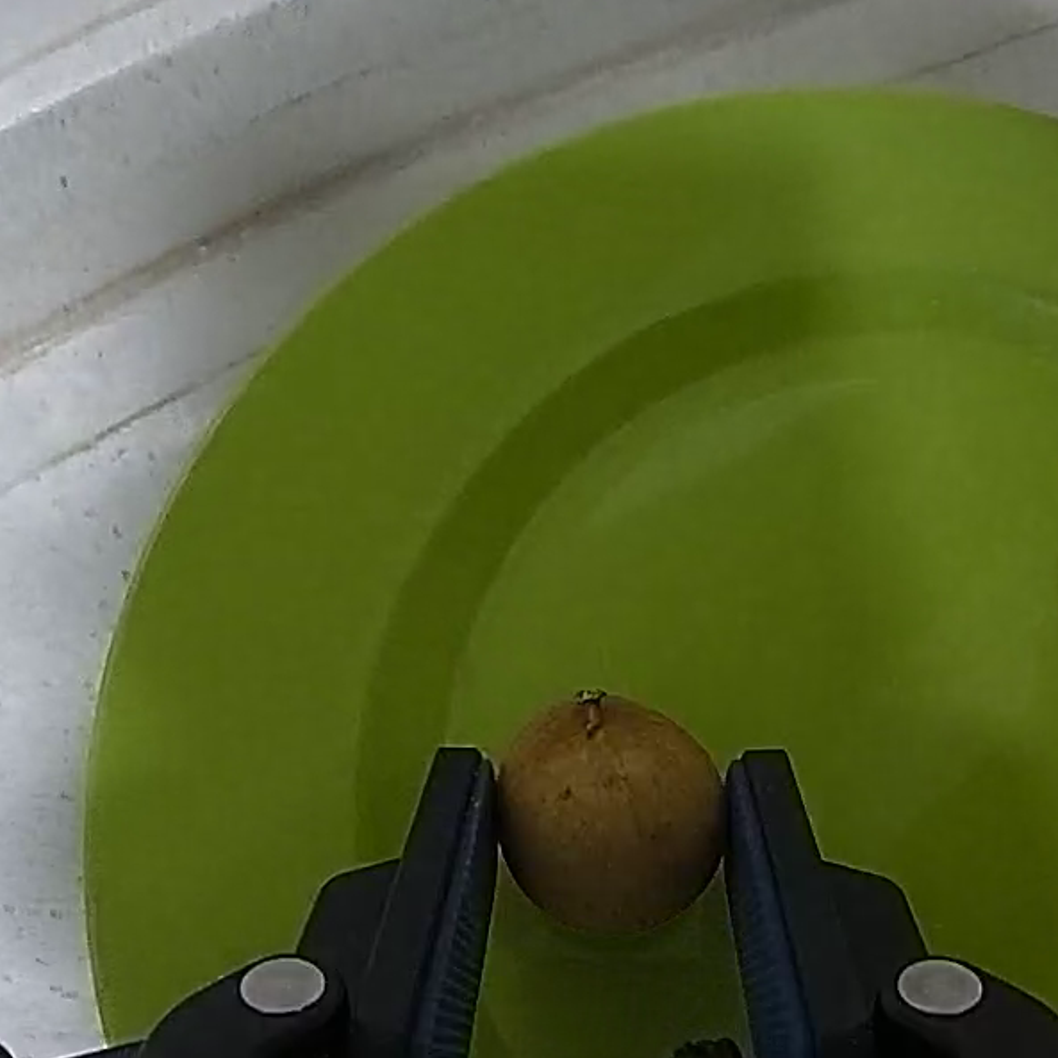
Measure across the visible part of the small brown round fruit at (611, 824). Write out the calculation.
Real size ≈ 2.6 cm
Endpoints: (611, 694), (611, 934)
Apparent size = 934 - 694 = 240 px
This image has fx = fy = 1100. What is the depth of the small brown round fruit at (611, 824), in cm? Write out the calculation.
Distance from the camera = focal length × real size / apparent size = 1100 × 2.6 / 240 = 11.9 cm
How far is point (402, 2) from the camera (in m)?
0.168
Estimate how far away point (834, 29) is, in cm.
21.1
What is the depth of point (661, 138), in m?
0.166
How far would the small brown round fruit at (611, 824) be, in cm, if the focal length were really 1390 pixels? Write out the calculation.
Distance from the camera = focal length × real size / apparent size = 1390 × 2.6 / 240 = 15.1 cm
